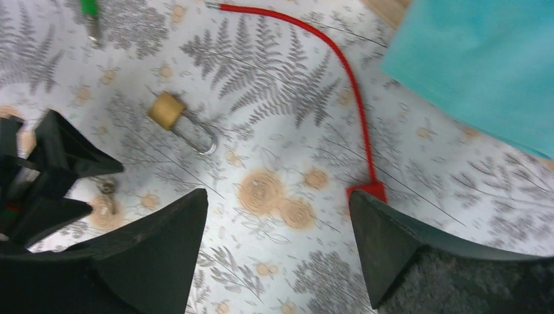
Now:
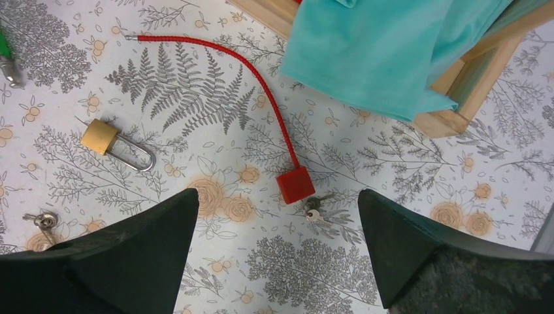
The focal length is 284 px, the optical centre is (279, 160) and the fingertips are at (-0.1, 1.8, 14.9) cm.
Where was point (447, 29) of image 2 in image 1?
out of view
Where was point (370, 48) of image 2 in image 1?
[513, 52]
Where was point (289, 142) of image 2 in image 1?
[368, 151]
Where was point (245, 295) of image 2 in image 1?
[286, 305]
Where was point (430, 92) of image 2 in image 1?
out of view
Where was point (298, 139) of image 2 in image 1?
[380, 148]
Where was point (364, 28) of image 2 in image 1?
[510, 24]
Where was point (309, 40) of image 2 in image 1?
[427, 31]
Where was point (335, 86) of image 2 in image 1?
[450, 97]
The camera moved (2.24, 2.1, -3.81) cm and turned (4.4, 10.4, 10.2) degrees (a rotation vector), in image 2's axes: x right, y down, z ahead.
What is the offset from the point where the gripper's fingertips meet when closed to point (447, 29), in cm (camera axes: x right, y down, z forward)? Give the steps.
Match in image 1: out of view, so can't triangulate
Estimated depth ≈ 27.5 cm
Right of the camera ≈ 16.5 cm
Down from the camera ≈ -12.8 cm
Offset = (right, down, depth) − fingertips = (16.5, -12.8, 27.5) − (-0.1, 1.8, 14.9) = (16.6, -14.6, 12.6) cm
Between the fingers? no
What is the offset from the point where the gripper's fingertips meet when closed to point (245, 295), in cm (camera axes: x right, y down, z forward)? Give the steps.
Match in image 1: (286, 305)
Lens distortion: small
Without the rotation = (286, 305) rotated by (-4.4, -10.4, -10.2) degrees = (263, 335)
Shift in y = 335 − 295 = 40 px
Pixels from centre = 335 − 160 = 175 px
Depth = (focal length × move down − pixels from centre × move ahead) / shift = (284 × 2.1 − 175 × (-3.81)) / 40 = (596.4 − (-666.75)) / 40 = 1263.15 / 40 = 31.6 cm
Right of the camera = (x − centre x) × depth / focal length = (245 − 279) × 31.6 / 284 = -3.8 cm
Down from the camera = (y − centre y) × depth / focal length = (295 − 160) × 31.6 / 284 = 15.0 cm
Offset = (right, down, depth) − fingertips = (-3.8, 15.0, 31.6) − (-0.1, 1.8, 14.9) = (-3.7, 13.2, 16.7) cm
Between the fingers? no
